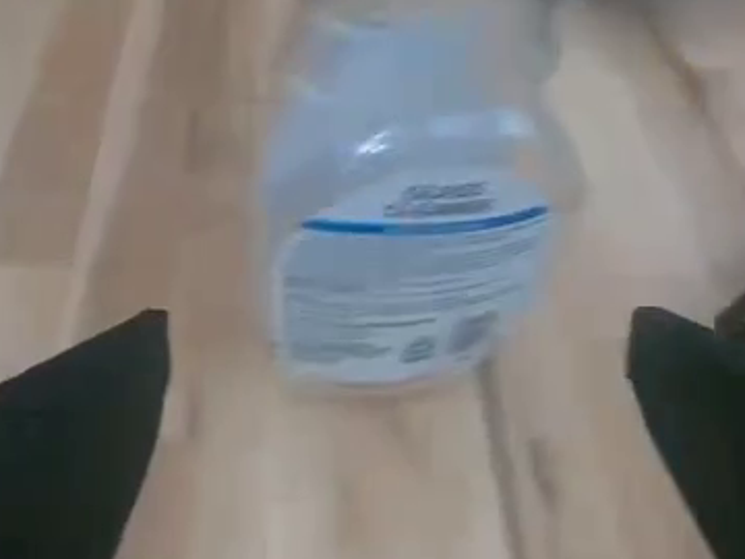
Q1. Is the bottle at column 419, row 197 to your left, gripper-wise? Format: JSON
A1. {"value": false}

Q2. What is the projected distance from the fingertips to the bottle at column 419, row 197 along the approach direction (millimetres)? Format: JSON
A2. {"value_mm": 85}

